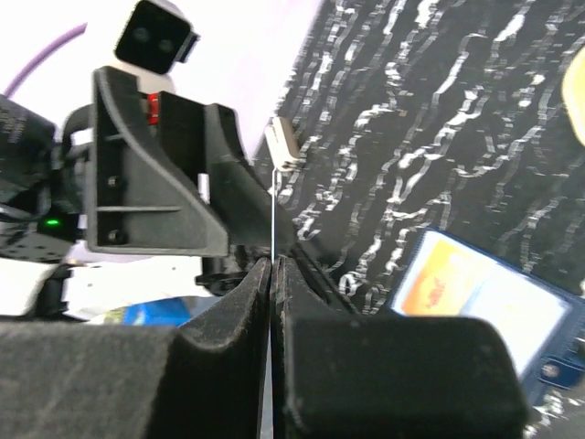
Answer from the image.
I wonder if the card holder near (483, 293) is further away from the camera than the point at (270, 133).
No
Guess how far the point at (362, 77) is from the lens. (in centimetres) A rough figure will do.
52cm
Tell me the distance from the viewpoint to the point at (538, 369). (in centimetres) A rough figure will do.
27cm
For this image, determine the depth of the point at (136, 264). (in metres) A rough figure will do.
0.48m
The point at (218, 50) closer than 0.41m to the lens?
No
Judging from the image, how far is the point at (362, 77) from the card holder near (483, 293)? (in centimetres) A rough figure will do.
34cm
